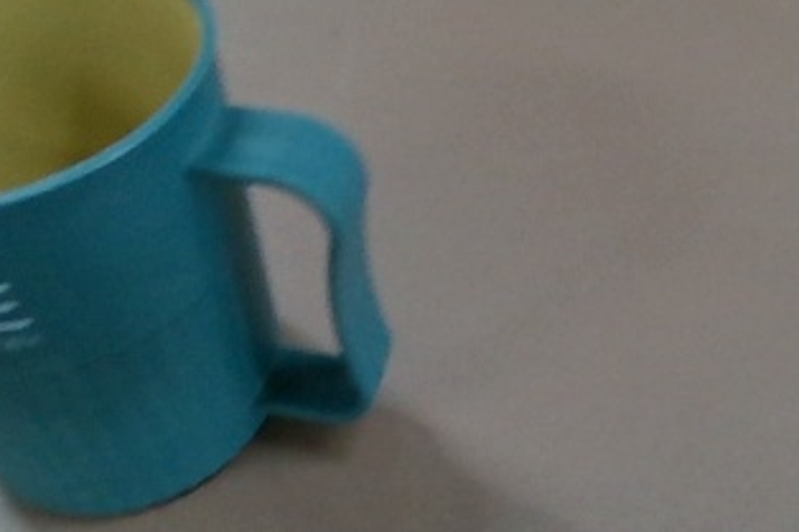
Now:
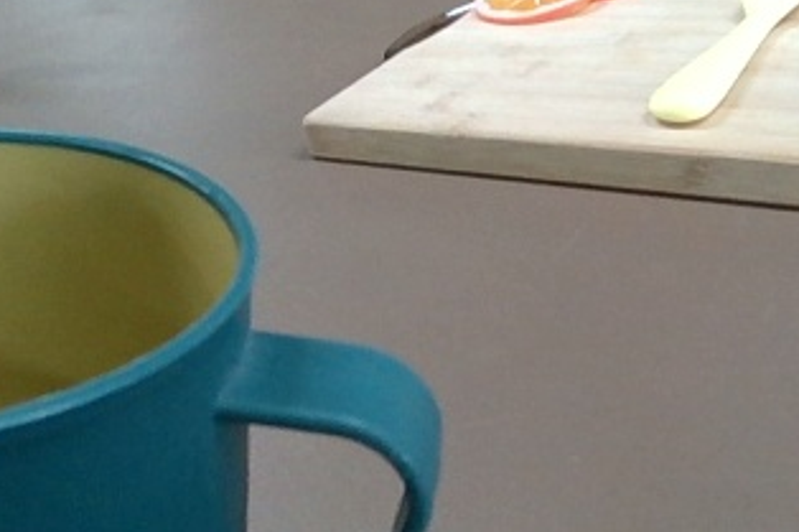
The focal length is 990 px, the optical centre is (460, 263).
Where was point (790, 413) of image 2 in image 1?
out of view
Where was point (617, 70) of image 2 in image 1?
out of view
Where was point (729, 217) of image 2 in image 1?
out of view
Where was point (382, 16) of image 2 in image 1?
out of view
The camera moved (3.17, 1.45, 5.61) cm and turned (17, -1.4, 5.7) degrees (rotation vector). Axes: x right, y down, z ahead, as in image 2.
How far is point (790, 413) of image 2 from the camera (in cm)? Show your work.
In image 1: out of view, so can't triangulate
Estimated depth: about 22.3 cm
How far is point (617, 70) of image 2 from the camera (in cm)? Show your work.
In image 1: out of view, so can't triangulate
Estimated depth: about 38.1 cm
